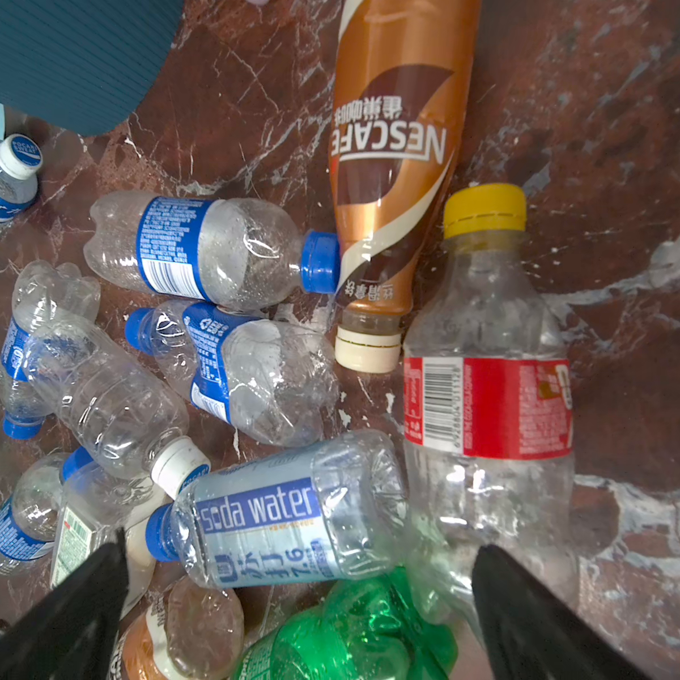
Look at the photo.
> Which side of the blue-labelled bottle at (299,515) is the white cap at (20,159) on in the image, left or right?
left
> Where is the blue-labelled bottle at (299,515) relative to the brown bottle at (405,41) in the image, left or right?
left
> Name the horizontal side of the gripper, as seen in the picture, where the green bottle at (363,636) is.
right
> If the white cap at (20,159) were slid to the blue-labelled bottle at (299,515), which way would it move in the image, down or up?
down
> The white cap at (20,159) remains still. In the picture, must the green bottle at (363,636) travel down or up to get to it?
up
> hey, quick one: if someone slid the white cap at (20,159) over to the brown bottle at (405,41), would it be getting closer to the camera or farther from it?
closer
